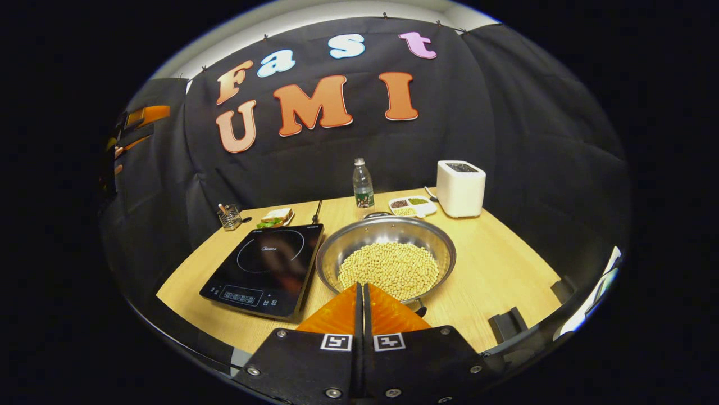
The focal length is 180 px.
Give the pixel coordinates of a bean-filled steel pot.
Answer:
(386,260)

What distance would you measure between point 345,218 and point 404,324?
556 millimetres

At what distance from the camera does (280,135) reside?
0.71m

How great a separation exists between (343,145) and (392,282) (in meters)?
0.67

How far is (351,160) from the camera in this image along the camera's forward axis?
0.79 metres

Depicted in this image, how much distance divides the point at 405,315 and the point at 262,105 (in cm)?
96.2

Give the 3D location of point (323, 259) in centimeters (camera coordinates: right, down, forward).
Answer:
(-7.1, 11.3, 32.6)

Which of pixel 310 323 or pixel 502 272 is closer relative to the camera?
pixel 310 323

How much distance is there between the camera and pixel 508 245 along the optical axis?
321mm

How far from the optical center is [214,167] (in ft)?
2.40

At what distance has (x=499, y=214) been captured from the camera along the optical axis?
2.543 feet

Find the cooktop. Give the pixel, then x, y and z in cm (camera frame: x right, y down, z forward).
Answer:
[264, 269], at (-20.4, 15.0, 32.2)

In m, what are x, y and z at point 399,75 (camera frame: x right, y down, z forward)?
(0.181, -0.688, 0.602)

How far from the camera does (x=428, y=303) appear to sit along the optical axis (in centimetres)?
24.8

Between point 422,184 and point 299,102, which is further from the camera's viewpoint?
point 422,184

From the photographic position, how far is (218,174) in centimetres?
75.6

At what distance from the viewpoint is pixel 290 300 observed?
0.24 m

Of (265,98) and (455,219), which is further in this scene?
(265,98)

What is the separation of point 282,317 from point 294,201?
0.72 meters
